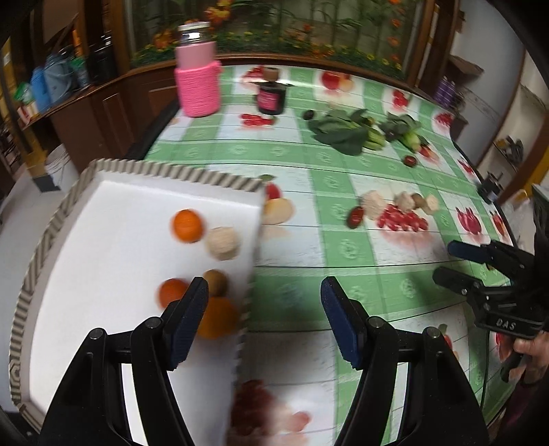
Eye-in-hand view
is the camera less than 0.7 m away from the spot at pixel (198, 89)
yes
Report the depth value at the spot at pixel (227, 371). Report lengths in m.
0.133 m
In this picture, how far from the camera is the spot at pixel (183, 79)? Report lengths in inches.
11.1 in
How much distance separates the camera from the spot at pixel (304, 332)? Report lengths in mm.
159 mm
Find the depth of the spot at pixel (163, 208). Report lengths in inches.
8.3 in
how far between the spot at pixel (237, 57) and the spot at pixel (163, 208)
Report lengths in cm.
104.6 cm
